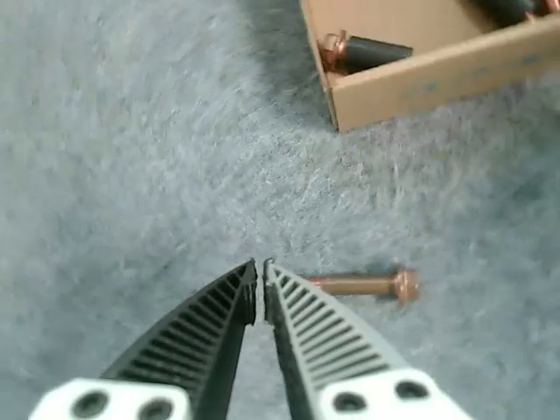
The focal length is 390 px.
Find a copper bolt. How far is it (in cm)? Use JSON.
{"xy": [359, 283], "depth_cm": 20.0}
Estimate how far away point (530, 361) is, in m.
0.181
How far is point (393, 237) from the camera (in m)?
0.205
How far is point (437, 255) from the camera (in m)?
0.198
